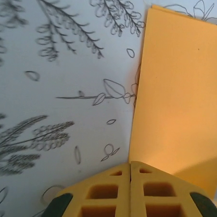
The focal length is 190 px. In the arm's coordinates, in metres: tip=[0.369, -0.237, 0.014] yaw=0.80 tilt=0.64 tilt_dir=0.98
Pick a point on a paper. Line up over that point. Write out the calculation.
Paper: pixel (191, 96)
Where the gripper would land: (126, 168)
Error right in the image ≈ 0.041 m
Error up in the image ≈ 0.031 m
Image right, in the arm's axes = (cos(yaw), sin(yaw)) = (cos(0.80), sin(0.80)) = (0.697, 0.717)
Image up, in the arm's axes = (-sin(yaw), cos(yaw)) = (-0.717, 0.697)
Move = error right × image right + error up × image up = 0.041 × (0.697, 0.717) + 0.031 × (-0.717, 0.697) = (0.006, 0.051) m
Target = tip + move = (0.369, -0.237) + (0.006, 0.051) = (0.375, -0.186) m
Distance to move = √(0.006² + 0.051²) = 0.051 m
Lined up already (within 0.02 m)? 0.051 ≥ 0.02, so no
